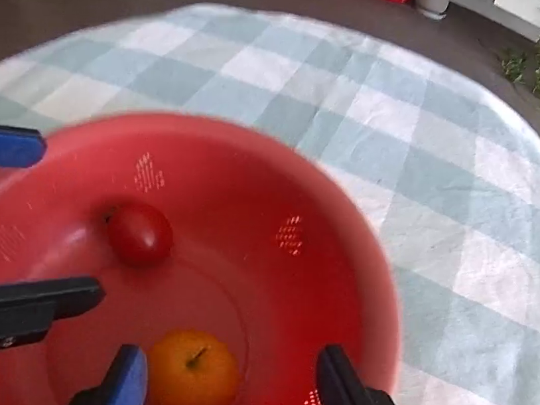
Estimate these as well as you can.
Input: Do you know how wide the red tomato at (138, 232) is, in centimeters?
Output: Width-wise, the red tomato at (138, 232) comes in at 3.2 centimeters.
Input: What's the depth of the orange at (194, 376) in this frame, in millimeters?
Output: The distance from the camera to the orange at (194, 376) is 149 millimeters.
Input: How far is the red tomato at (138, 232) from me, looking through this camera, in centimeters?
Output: The distance between the lens and the red tomato at (138, 232) is 19.3 centimeters.
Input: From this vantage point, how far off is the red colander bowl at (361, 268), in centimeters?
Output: From where the picture was taken, the red colander bowl at (361, 268) is about 15.0 centimeters away.
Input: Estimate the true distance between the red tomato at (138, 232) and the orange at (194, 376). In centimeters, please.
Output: The estimated distance from the orange at (194, 376) to the red tomato at (138, 232) is 7.8 centimeters.
